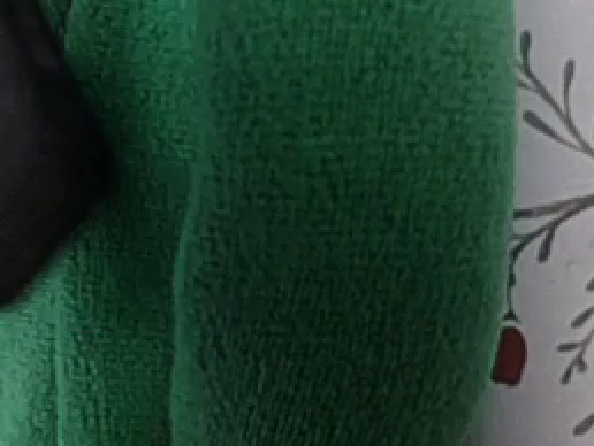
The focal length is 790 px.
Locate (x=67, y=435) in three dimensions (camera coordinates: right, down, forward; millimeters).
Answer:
(-34, 32, 112)

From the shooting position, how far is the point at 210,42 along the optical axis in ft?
0.249

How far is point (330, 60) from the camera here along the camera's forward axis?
73 mm

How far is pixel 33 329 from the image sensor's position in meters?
0.120

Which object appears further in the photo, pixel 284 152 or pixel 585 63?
pixel 585 63

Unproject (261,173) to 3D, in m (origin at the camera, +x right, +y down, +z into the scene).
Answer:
(-0.003, -0.005, 0.076)

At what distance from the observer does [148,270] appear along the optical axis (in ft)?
0.348

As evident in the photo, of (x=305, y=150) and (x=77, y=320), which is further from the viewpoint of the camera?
(x=77, y=320)

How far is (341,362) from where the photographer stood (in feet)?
0.256

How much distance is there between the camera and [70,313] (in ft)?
0.355

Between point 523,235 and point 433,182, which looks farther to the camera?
point 523,235

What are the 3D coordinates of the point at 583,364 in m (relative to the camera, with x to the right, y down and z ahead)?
(0.039, 0.020, 0.102)

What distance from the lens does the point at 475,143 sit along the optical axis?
0.075 metres

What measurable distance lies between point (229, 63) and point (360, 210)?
0.063 ft

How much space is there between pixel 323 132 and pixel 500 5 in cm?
2.2

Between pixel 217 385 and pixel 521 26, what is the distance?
0.063m

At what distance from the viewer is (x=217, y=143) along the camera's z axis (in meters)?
0.077

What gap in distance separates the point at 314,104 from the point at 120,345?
0.052 metres

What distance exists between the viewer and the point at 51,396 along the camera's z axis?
0.118 m
